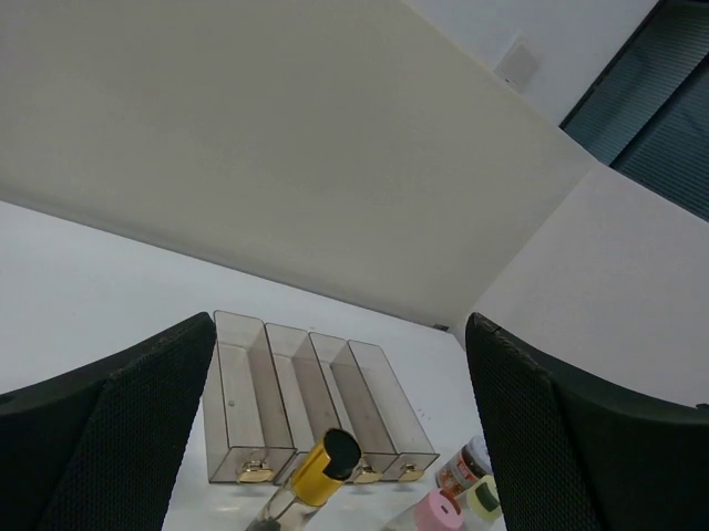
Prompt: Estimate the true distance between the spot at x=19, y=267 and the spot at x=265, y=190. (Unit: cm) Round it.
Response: ~39 cm

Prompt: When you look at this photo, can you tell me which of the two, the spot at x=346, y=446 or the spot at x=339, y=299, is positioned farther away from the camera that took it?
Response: the spot at x=339, y=299

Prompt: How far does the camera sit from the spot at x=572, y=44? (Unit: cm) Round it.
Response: ~126 cm

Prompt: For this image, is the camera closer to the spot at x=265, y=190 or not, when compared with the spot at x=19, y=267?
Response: nope

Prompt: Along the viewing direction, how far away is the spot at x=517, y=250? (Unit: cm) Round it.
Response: ~111 cm

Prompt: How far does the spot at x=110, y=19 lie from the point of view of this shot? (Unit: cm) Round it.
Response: ~56 cm

